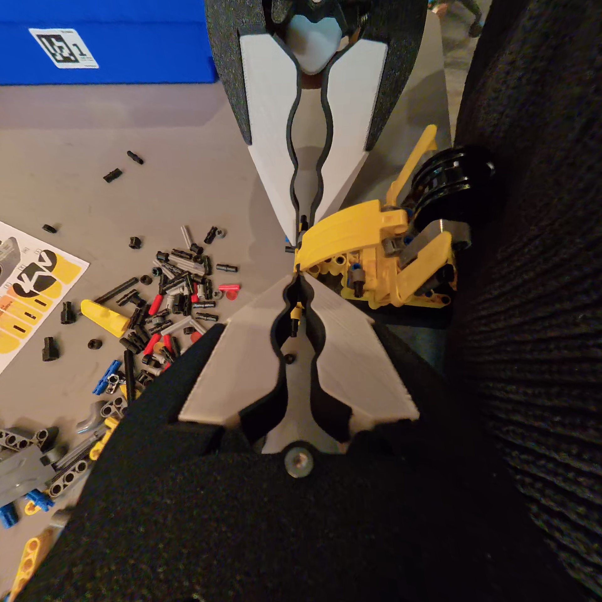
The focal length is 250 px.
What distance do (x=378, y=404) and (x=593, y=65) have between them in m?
0.105

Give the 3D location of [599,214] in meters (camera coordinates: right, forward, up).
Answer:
(0.079, 0.067, 0.023)

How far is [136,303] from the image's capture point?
18.8cm

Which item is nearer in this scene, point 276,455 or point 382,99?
point 276,455

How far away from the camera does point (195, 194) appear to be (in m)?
0.228

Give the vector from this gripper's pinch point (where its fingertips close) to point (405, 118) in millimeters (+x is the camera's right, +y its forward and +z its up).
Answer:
(110, 113, 178)

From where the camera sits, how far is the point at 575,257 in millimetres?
72

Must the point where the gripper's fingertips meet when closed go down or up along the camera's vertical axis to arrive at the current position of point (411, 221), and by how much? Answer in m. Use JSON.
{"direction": "up", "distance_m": 0.020}

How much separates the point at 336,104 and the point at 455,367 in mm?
145

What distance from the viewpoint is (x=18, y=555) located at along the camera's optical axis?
144mm

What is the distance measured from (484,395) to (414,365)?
0.052m

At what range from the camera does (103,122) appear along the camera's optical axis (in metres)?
0.253

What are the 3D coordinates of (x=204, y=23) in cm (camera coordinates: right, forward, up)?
(-8.5, 22.3, 24.5)

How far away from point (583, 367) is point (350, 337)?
0.062 m

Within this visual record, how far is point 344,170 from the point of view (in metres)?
0.139

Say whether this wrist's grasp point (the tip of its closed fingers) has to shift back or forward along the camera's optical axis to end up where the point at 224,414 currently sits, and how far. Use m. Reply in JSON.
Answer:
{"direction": "back", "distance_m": 0.088}

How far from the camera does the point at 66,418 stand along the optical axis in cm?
16.7

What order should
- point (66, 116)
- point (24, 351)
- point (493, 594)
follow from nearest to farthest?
point (493, 594) < point (24, 351) < point (66, 116)

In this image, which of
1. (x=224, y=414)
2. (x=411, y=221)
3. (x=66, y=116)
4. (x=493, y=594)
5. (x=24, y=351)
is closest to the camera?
(x=493, y=594)

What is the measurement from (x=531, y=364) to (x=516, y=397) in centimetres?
1.3

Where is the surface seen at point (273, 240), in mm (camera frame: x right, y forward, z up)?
(-23, 215, 52)

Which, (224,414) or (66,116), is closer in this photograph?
(224,414)

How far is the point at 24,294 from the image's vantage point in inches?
7.63

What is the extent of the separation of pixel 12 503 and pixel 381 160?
374 millimetres

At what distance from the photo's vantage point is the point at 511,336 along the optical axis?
0.093 m

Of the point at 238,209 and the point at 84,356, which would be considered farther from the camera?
the point at 238,209

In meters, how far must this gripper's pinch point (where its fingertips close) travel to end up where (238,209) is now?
0.112
